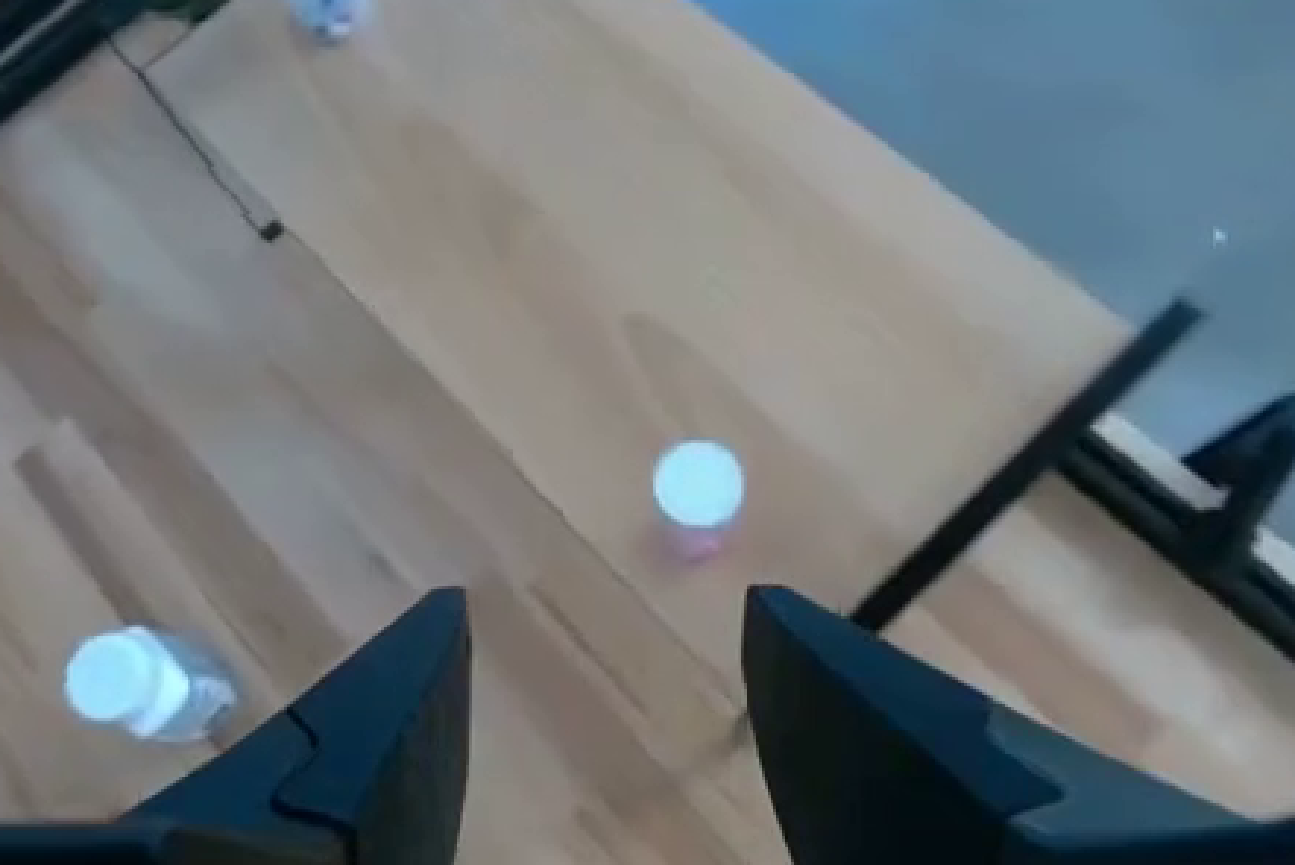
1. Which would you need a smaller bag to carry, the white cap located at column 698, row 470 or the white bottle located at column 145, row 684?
the white cap
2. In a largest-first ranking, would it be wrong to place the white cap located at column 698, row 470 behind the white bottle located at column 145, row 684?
no
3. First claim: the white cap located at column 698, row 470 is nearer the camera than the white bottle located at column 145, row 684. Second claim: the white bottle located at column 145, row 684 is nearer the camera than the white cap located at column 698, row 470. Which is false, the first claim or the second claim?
the second claim
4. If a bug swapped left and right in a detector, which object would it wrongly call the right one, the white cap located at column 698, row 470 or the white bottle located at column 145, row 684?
the white bottle
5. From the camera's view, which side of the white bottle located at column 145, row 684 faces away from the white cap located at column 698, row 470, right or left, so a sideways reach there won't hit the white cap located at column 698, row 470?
left
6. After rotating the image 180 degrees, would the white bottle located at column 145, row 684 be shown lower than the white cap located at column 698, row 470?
no
